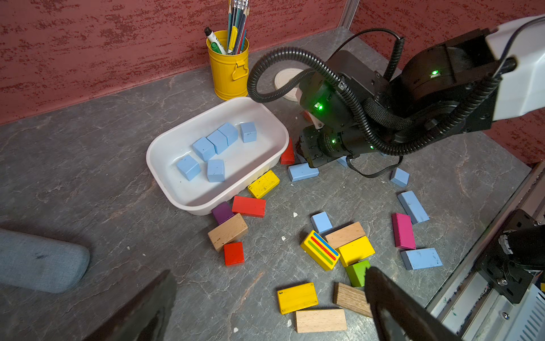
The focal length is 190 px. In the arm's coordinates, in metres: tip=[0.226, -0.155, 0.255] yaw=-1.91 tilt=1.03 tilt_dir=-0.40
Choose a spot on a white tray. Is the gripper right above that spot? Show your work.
White tray: pixel (153, 153)
Spot straight below the gripper: (255, 290)
Error right in the image ≈ -0.189 m
Error up in the image ≈ 0.194 m
Image right, in the arm's axes = (cos(yaw), sin(yaw)) = (cos(-1.91), sin(-1.91)) = (-0.333, -0.943)
Image up, in the arm's axes = (-sin(yaw), cos(yaw)) = (0.943, -0.333)
Move = error right * image right + error up * image up = -0.189 * (-0.333, -0.943) + 0.194 * (0.943, -0.333) = (0.246, 0.114) m
Target = tip + move = (0.226, -0.155) + (0.246, 0.114) = (0.472, -0.041) m
Distance to move = sqrt(0.246^2 + 0.114^2) = 0.271 m
Lined up (within 0.02 m)? 0.271 >= 0.02, so no
